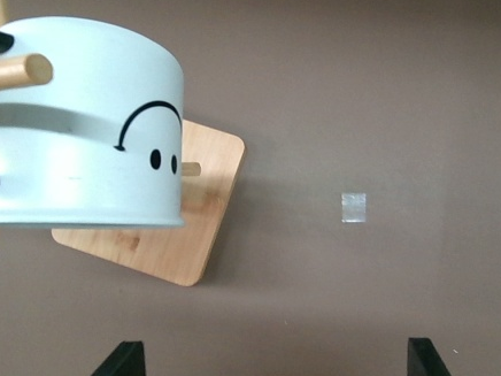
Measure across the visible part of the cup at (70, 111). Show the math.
Physical span ≈ 8.6 cm
Opposite edges: (70, 17), (70, 225)
Span in the image = 225 - 17 = 208 px
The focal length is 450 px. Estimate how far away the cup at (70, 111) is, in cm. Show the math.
Depth = focal length · physical span / span in the image = 450 · 8.6 / 208 = 18.6 cm
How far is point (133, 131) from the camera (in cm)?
18.9
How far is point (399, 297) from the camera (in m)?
0.442
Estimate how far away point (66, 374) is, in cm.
43.6
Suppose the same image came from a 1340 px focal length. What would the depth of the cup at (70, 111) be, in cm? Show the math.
Depth = focal length · physical span / span in the image = 1340 · 8.6 / 208 = 55.4 cm
